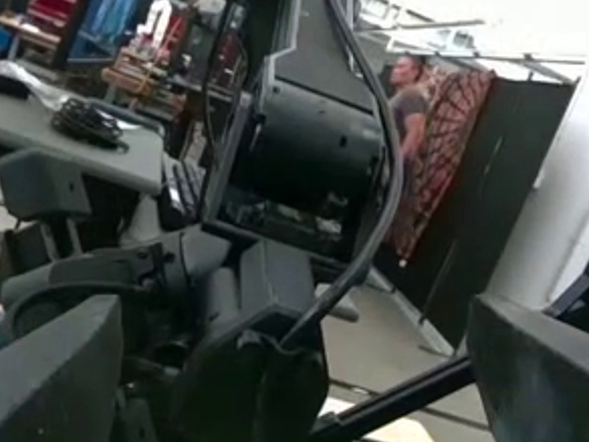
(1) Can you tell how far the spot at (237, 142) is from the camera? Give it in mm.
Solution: Roughly 299mm.
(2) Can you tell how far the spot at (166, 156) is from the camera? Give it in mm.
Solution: Roughly 1092mm.
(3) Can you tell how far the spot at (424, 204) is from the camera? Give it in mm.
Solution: Roughly 4460mm.
